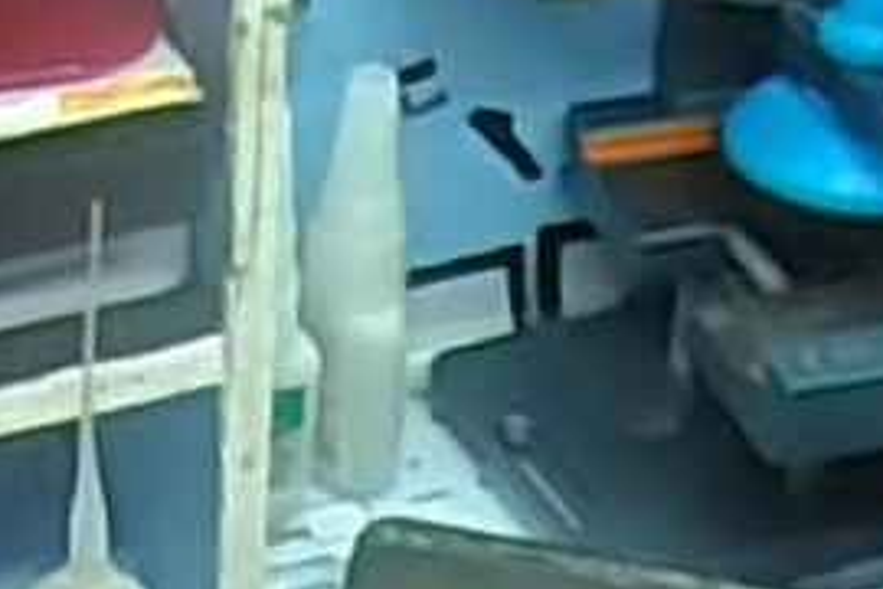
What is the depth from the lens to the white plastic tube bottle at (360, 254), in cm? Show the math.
Edges: (354, 67), (354, 500)
True size parallel to the image plane ≈ 9.2 cm
Size in the image = 500 - 67 = 433 px
Focal length ≈ 2500 px
Depth = focal length · true size / size in the image = 2500 · 9.2 / 433 = 53.1 cm
